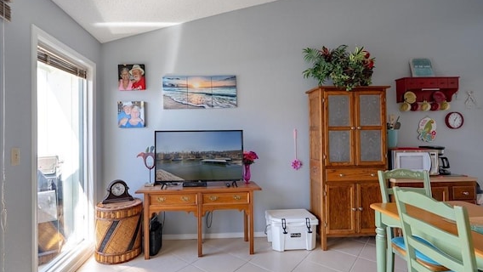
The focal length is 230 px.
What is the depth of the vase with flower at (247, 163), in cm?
265.6
